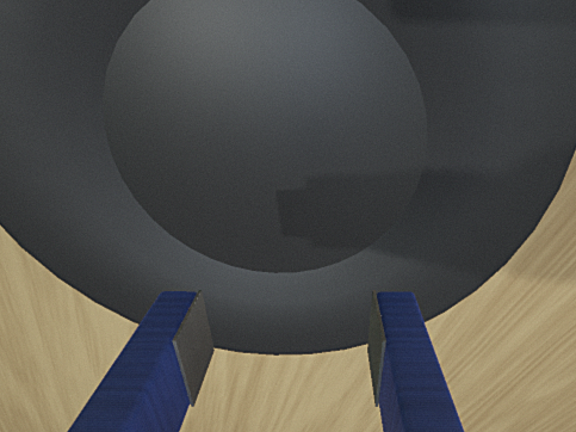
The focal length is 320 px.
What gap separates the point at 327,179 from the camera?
14.2 centimetres

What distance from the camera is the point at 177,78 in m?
0.124

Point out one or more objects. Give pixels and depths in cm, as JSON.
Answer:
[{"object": "plate", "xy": [267, 109], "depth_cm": 12.7}]

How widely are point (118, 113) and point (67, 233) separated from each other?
0.205 feet

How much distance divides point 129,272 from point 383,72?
15.1 centimetres

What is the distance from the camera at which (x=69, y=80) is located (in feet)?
0.414

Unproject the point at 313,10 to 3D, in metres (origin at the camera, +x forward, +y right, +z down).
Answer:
(0.106, 0.009, -0.069)

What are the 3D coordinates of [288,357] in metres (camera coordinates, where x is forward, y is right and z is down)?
(0.228, 0.001, 0.098)

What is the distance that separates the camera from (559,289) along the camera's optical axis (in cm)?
17.1

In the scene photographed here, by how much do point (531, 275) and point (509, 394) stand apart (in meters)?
0.131

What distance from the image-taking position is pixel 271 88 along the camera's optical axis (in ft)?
0.402

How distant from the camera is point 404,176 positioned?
0.137m

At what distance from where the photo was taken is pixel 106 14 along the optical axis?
0.113 m

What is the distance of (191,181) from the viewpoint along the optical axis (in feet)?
0.490
